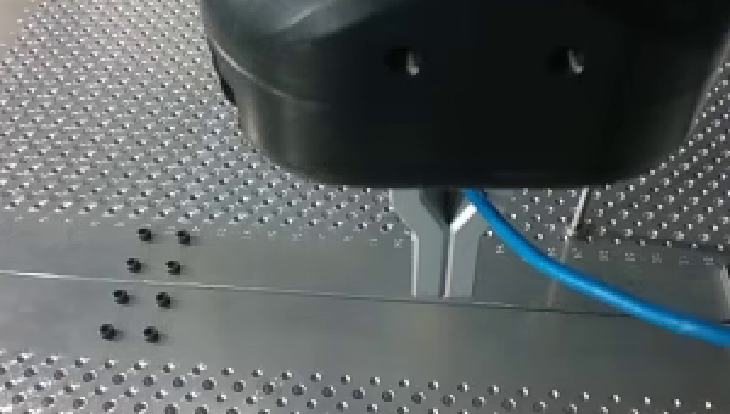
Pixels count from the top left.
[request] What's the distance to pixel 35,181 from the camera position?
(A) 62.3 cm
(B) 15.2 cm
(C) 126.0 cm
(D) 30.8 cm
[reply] A
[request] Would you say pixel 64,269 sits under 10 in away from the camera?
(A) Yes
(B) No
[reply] B
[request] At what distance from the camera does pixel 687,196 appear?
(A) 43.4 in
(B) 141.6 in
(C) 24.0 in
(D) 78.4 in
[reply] C
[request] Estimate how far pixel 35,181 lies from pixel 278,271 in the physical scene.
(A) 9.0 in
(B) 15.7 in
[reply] A
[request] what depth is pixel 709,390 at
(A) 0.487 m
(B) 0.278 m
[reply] A
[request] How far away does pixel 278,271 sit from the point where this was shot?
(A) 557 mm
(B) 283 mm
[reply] A
